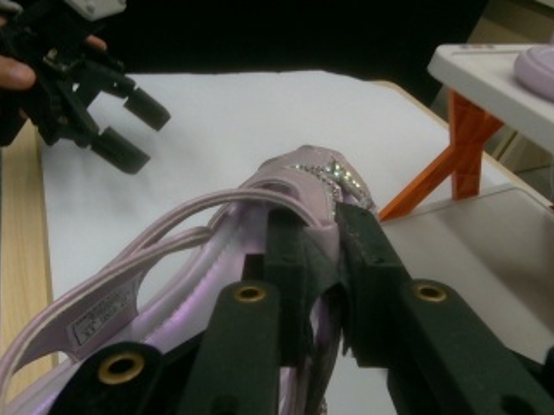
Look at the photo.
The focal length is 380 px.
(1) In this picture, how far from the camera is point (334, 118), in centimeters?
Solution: Around 50.6 centimeters.
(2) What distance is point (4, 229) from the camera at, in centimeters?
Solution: 31.1 centimeters.
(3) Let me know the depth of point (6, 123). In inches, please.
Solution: I'd say 12.4 inches.
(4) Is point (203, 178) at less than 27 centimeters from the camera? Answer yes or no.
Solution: No.
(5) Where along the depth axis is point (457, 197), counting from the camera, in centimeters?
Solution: I'd say 38.8 centimeters.
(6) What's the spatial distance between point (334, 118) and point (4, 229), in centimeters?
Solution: About 38.6 centimeters.
